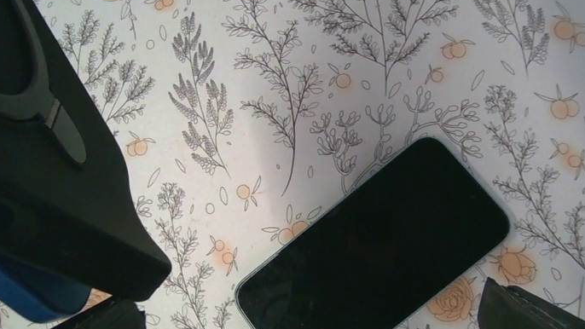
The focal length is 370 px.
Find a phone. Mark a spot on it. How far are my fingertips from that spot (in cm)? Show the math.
Where the fingertips would meet: pixel (319, 311), depth ≈ 9.5 cm
Phone: pixel (414, 227), depth ≈ 19.8 cm
Ahead = object depth - fingertip depth = 19.8 - 9.5 = 10.3 cm
Right of the fingertips ≈ 5.4 cm
Down from the fingertips ≈ -0.9 cm
Total distance = sqrt(ahead^2 + right^2 + down^2) = sqrt(10.3^2 + 5.4^2 + (-0.9)^2) = 11.7 cm
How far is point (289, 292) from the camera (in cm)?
20.3
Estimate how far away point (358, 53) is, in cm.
22.2
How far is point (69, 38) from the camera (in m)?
0.247
